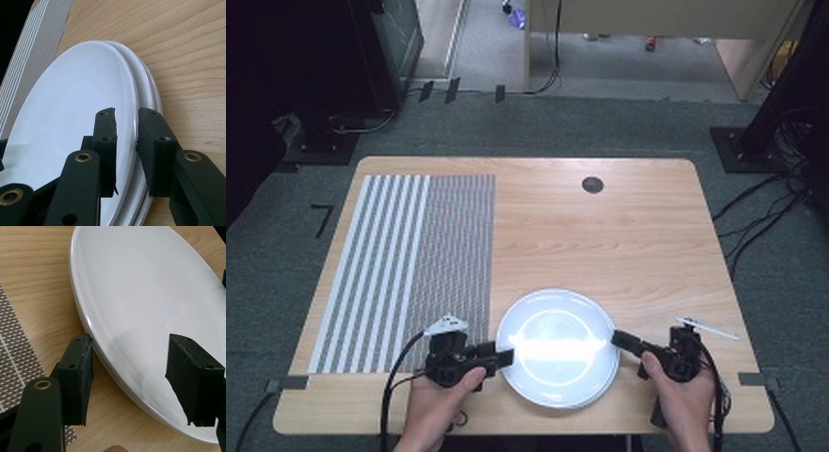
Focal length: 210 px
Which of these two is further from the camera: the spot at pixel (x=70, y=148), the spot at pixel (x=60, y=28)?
spot at pixel (x=60, y=28)
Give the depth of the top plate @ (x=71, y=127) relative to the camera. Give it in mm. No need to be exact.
201
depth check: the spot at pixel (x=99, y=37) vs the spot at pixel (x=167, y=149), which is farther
spot at pixel (x=99, y=37)
